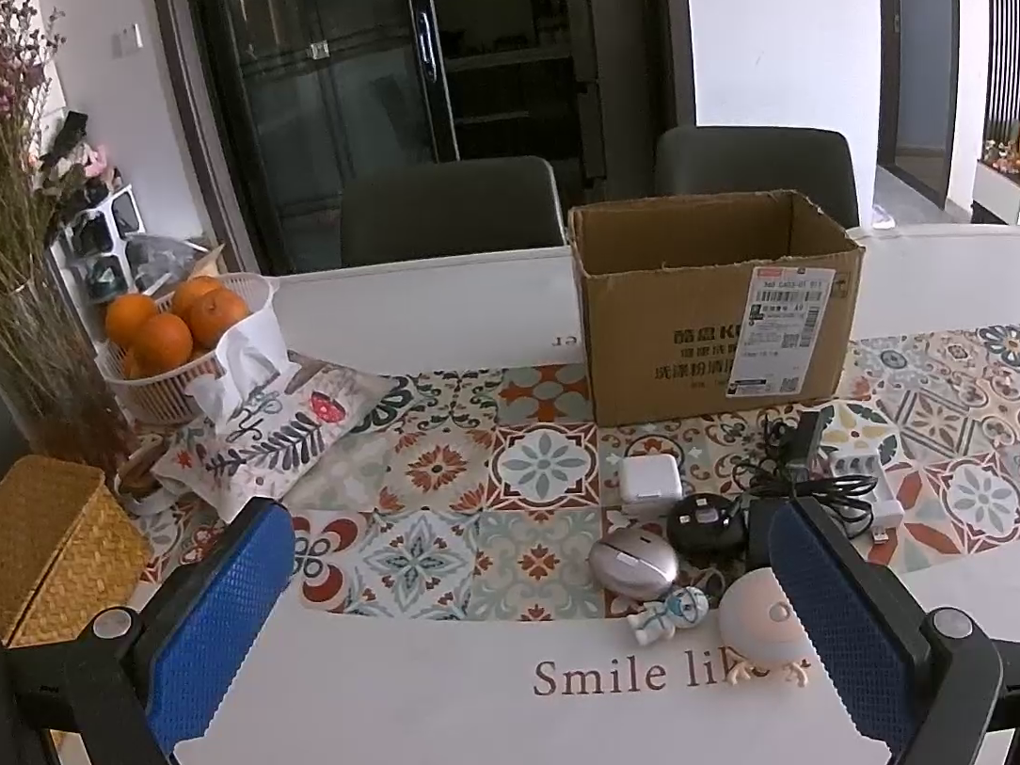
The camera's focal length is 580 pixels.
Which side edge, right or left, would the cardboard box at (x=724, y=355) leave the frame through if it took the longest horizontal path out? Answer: Left
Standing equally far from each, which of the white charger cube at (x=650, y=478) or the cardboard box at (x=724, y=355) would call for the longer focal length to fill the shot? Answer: The white charger cube
